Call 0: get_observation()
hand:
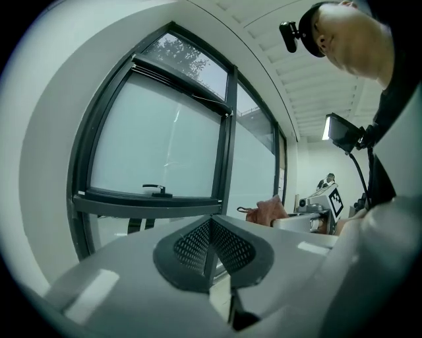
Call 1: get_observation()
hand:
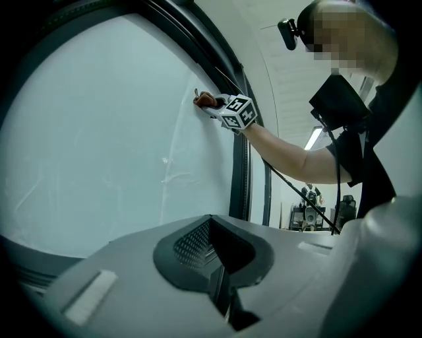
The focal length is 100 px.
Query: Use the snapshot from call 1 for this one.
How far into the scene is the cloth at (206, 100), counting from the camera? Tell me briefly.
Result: 31.8cm, roughly.
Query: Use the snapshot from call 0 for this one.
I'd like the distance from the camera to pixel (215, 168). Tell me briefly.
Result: Depth: 83.4cm.
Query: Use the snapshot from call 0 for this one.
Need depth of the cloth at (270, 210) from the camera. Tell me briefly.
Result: Approximately 15.8cm.
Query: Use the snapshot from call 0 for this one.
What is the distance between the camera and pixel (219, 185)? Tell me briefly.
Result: Its depth is about 78.4cm.
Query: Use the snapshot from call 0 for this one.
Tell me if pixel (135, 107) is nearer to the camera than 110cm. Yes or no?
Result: Yes.
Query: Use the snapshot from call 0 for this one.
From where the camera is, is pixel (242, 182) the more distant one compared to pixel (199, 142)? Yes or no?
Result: Yes.
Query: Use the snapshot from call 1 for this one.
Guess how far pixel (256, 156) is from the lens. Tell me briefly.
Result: 127.5cm, roughly.
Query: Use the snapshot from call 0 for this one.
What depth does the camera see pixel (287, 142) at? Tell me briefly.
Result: About 258.2cm from the camera.
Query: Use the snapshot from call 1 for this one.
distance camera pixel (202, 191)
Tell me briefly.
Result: The camera is 35.4cm from pixel (202, 191).
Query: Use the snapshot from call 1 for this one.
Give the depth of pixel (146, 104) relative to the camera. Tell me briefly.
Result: That's 20.0cm.
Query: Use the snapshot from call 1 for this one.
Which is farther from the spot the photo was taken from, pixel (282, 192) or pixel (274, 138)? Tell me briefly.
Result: Pixel (282, 192) is the more distant one.
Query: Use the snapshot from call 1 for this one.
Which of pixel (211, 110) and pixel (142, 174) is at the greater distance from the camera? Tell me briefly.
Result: Pixel (211, 110) is the more distant one.
